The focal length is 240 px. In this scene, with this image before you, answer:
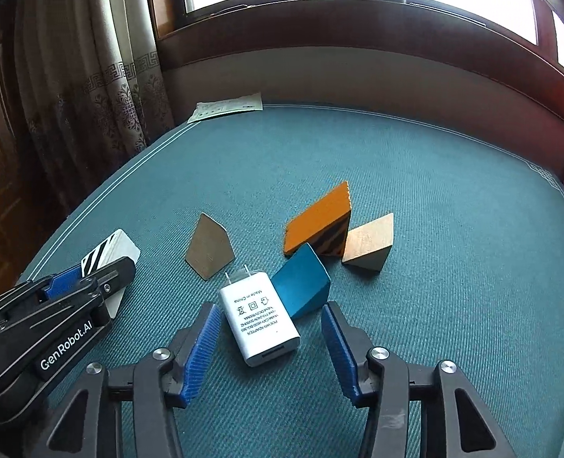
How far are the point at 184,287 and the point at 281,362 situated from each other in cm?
8.3

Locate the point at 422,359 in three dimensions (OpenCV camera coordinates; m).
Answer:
(0.079, 0.071, 0.104)

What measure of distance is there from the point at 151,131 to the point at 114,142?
121mm

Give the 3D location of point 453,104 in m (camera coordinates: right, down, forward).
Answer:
(0.336, -0.250, 0.341)

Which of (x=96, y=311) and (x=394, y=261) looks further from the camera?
(x=394, y=261)

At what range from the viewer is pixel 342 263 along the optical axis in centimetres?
15.7

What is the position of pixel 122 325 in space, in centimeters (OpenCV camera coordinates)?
(-11.0, 6.6, 13.1)

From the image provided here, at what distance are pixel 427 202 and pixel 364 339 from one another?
0.545ft

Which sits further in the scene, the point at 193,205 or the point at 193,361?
the point at 193,205

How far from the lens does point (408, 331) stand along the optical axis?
11.8cm

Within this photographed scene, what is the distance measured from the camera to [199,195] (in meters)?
0.229

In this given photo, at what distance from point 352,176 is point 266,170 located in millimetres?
88

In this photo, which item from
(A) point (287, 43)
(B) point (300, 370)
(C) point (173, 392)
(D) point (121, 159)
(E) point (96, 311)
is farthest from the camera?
(D) point (121, 159)

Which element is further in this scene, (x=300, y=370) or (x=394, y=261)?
(x=394, y=261)

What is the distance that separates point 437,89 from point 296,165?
14.34 inches

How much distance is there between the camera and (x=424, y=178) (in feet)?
0.729

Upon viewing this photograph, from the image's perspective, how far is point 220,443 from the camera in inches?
3.23

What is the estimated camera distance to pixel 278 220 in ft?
0.633

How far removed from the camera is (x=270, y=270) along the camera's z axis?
15.9cm

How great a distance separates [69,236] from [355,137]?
38.6 cm

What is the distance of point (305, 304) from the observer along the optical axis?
125 millimetres

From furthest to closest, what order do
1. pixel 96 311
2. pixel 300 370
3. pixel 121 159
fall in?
pixel 121 159 > pixel 300 370 > pixel 96 311

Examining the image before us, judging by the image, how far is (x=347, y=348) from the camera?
80mm
